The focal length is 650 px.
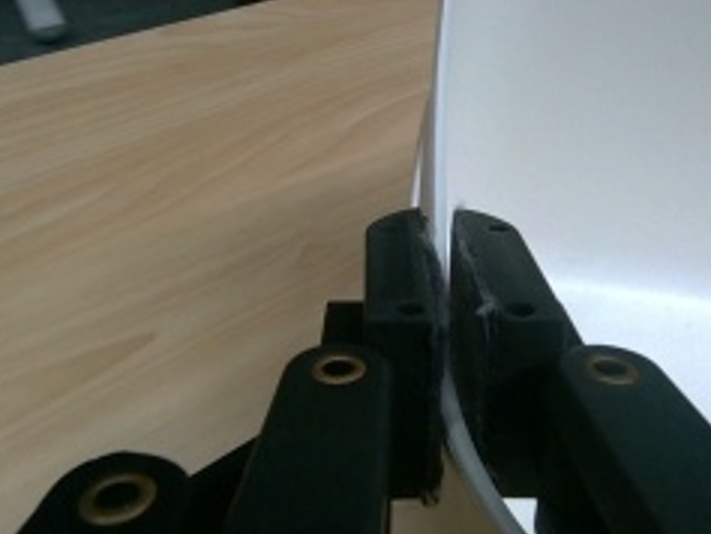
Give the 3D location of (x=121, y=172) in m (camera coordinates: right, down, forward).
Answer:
(-0.108, -0.044, 0.302)

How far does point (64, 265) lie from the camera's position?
26.8cm

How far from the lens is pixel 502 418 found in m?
0.079

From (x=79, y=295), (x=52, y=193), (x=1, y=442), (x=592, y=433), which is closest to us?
(x=592, y=433)

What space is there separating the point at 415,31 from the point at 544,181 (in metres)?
0.202

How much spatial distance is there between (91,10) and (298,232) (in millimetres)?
1399

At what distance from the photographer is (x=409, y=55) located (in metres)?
0.380

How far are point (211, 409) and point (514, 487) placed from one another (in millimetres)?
167

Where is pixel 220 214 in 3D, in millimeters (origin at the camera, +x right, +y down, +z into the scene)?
(-60, -23, 290)

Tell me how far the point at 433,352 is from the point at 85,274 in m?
0.220

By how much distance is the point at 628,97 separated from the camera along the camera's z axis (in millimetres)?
216

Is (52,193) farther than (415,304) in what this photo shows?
Yes

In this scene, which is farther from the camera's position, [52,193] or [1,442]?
[52,193]

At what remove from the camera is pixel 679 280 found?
0.249 m

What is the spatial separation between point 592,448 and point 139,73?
13.42 inches

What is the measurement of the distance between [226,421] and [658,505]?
19.3cm

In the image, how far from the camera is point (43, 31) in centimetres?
134.6

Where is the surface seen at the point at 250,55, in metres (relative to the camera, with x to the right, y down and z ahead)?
(-0.059, -0.120, 0.368)

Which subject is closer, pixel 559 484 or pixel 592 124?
pixel 559 484

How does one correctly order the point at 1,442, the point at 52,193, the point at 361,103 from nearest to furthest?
the point at 1,442 < the point at 52,193 < the point at 361,103

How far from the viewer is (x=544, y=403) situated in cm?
7.5

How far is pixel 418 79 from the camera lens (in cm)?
36.5

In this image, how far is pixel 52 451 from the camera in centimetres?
22.0
